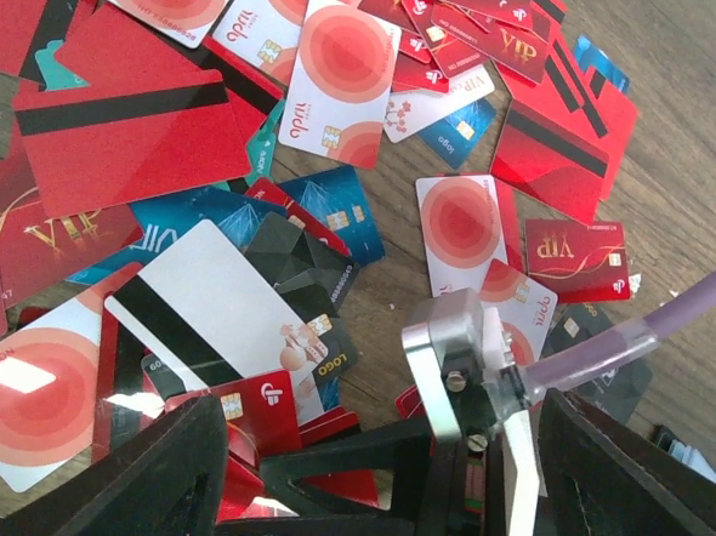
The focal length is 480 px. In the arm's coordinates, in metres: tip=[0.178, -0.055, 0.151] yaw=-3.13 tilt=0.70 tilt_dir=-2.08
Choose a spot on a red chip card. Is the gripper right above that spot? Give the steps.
Red chip card: pixel (104, 144)
Where the gripper would land: (271, 368)
Gap right in the picture ≈ -0.075 m
Gap up in the picture ≈ 0.097 m
Picture right, in the arm's axes = (cos(yaw), sin(yaw)) = (cos(-3.13), sin(-3.13)) = (-1.000, -0.012)
Picture up, in the arm's axes = (-sin(yaw), cos(yaw)) = (0.012, -1.000)
Move = gap right * picture right + gap up * picture up = -0.075 * (-1.000, -0.012) + 0.097 * (0.012, -1.000) = (0.076, -0.096) m
Target = tip + move = (0.178, -0.055) + (0.076, -0.096) = (0.254, -0.151) m
Length of the move = sqrt(0.076^2 + (-0.096)^2) = 0.122 m
Lined up (within 0.02 m)? 0.122 >= 0.02, so no
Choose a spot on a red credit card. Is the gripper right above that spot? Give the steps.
Red credit card: pixel (455, 57)
Where the gripper would land: (271, 368)
Gap right in the picture ≈ 0.103 m
Gap up in the picture ≈ 0.177 m
Picture right, in the arm's axes = (cos(yaw), sin(yaw)) = (cos(-3.13), sin(-3.13)) = (-1.000, -0.012)
Picture up, in the arm's axes = (-sin(yaw), cos(yaw)) = (0.012, -1.000)
Move = gap right * picture right + gap up * picture up = 0.103 * (-1.000, -0.012) + 0.177 * (0.012, -1.000) = (-0.101, -0.178) m
Target = tip + move = (0.178, -0.055) + (-0.101, -0.178) = (0.077, -0.233) m
Length of the move = sqrt((-0.101)^2 + (-0.178)^2) = 0.205 m
Lined up (within 0.02 m)? 0.205 >= 0.02, so no
